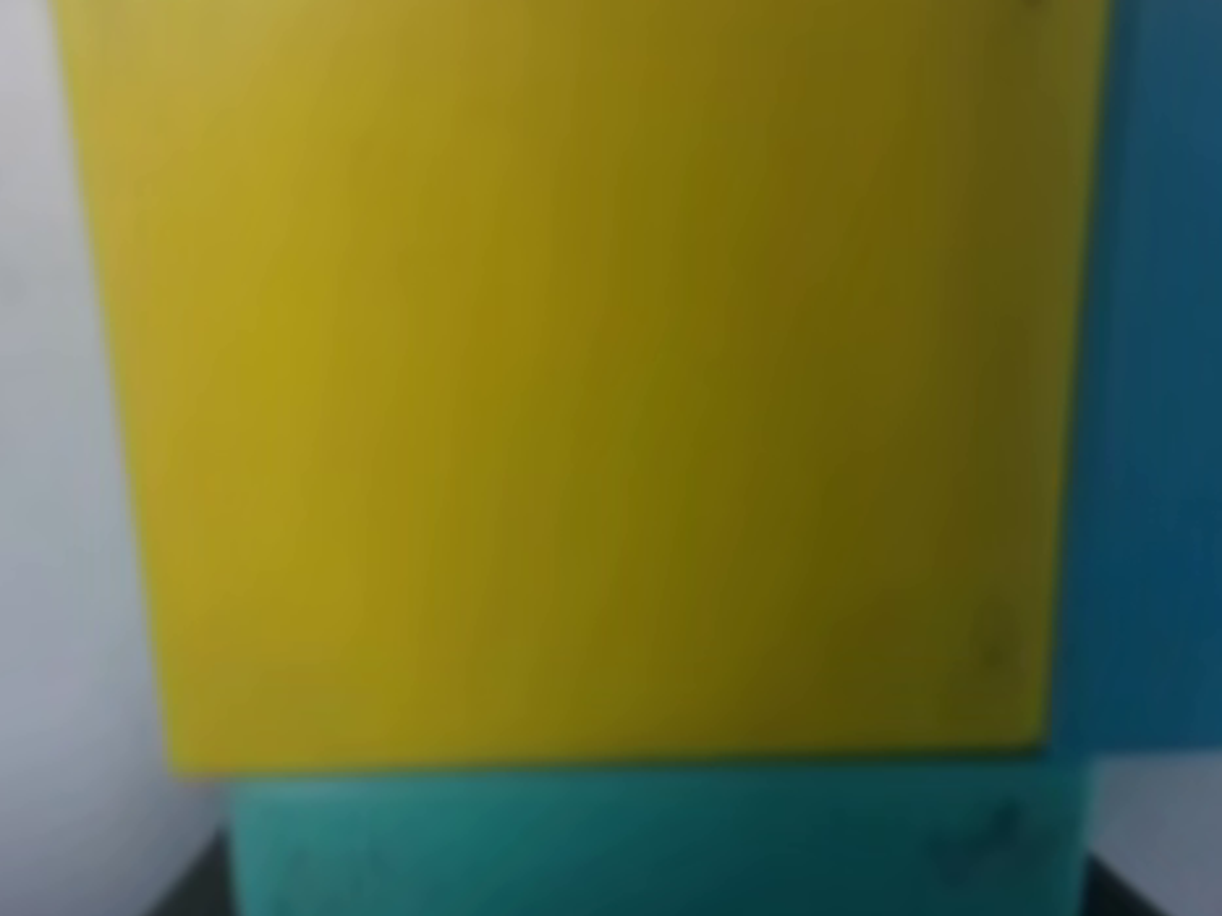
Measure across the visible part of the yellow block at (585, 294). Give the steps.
Real span ≈ 4.8 cm
Edge pixels: (108, 309), (1078, 279)
Span in pixels = √((1078 - 108)² + (309 - 279)²) = 970 px
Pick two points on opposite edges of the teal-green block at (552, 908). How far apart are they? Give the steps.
Real span ≈ 4.8 cm
Edge pixels: (236, 908), (1079, 908)
Span in pixels = 1079 - 236 = 843 px
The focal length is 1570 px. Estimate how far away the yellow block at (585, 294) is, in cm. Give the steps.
Depth = focal length × real span / span in pixels = 1570 × 4.8 / 970 = 7.8 cm
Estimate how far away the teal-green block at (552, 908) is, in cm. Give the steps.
Depth = focal length × real span / span in pixels = 1570 × 4.8 / 843 = 8.9 cm
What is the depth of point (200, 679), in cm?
8.4
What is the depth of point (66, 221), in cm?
10.6
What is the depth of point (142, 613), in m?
0.116
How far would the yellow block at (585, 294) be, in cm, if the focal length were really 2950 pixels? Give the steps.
Depth = focal length × real span / span in pixels = 2950 × 4.8 / 970 = 14.6 cm
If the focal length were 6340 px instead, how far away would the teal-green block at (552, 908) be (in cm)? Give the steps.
Depth = focal length × real span / span in pixels = 6340 × 4.8 / 843 = 36.1 cm
